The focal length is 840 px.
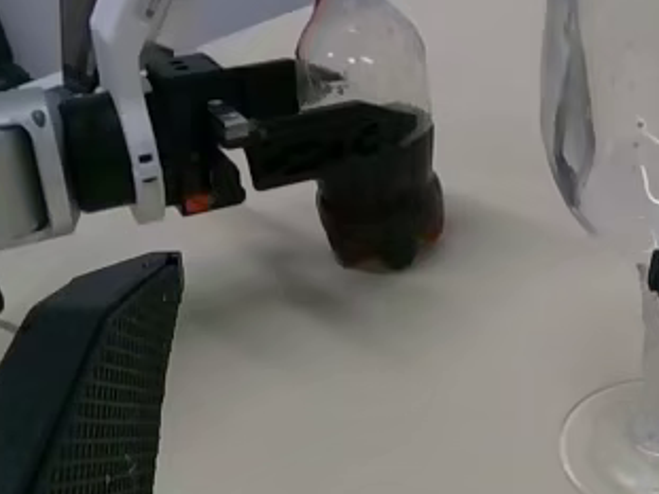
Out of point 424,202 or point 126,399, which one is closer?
point 126,399

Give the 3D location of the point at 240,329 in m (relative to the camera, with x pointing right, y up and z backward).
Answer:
(-0.040, -0.036, -0.376)

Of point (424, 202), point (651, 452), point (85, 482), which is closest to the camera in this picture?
point (85, 482)

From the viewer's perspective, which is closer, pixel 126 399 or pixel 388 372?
pixel 126 399

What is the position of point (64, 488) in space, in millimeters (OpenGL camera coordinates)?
(-20, -18, -65)

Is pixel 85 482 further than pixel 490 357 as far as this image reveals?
No

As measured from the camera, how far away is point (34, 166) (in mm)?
316

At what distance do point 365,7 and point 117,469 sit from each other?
27.9 centimetres

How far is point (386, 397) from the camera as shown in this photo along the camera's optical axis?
0.32 m

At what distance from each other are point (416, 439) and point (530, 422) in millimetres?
41

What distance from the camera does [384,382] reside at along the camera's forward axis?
332 millimetres

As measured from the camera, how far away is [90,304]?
8.0 cm

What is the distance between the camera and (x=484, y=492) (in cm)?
27.9

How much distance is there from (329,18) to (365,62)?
24mm

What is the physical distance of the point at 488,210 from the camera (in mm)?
419

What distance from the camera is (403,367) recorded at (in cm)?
33.7

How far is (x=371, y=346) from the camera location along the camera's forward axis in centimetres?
35.0

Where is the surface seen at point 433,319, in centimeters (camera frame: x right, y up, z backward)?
(4.4, -3.0, -35.8)

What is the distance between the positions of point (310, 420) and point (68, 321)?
0.25 metres

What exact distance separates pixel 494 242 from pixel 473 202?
1.51 inches

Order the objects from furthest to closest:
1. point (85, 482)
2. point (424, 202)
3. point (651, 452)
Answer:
1. point (424, 202)
2. point (651, 452)
3. point (85, 482)

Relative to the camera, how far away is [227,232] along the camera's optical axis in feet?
1.47

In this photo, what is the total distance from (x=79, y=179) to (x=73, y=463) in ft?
0.89
